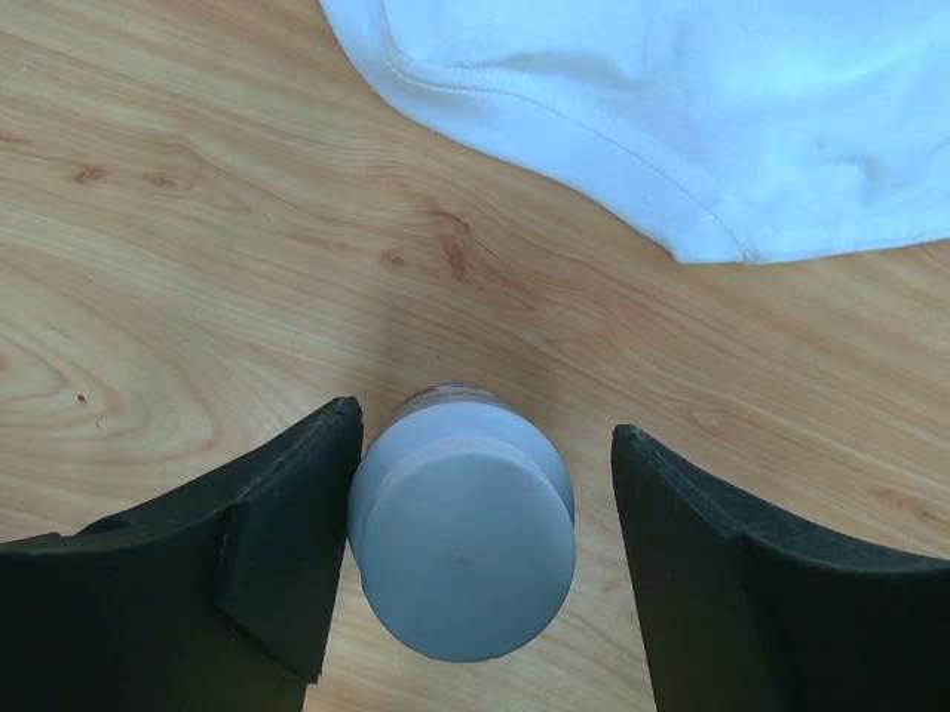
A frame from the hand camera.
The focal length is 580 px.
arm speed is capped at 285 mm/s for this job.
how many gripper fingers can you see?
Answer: two
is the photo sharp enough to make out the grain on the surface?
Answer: yes, fairly clear
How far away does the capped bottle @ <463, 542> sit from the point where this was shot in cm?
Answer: The capped bottle @ <463, 542> lies at roughly 10.0 centimeters from the camera.
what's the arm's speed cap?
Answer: 285 mm/s
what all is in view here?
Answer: a white-capped container, a piece of white fabric with stitched edges, a wood-look surface and dark gripper fingers.
